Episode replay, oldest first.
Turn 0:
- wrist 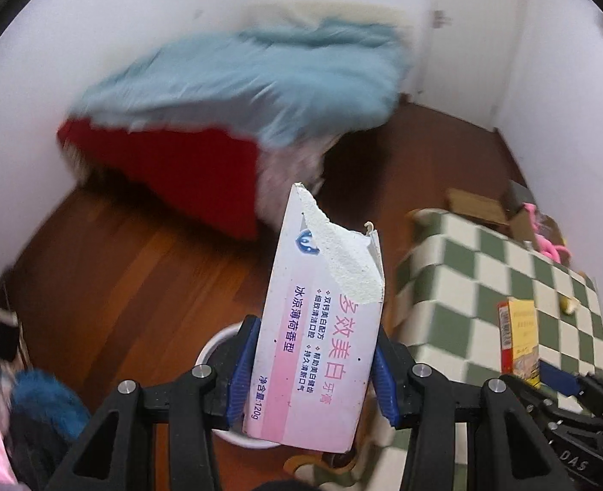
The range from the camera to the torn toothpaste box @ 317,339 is 4 inches.
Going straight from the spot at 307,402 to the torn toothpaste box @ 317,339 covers 1 inch.
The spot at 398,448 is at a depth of 9 inches.
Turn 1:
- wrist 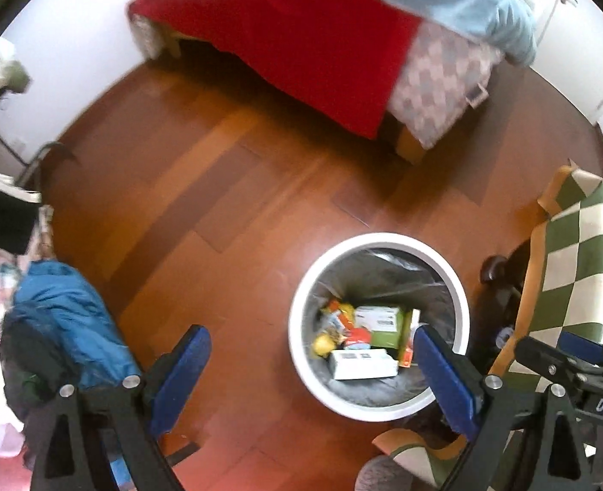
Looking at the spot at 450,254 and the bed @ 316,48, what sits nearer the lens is the bed @ 316,48.
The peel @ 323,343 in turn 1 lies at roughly 17 inches from the camera.
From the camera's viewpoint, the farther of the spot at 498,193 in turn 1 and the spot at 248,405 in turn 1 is the spot at 498,193 in turn 1.
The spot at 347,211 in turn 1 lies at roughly 27 inches from the camera.
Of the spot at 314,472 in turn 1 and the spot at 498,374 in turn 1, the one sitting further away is the spot at 314,472 in turn 1.
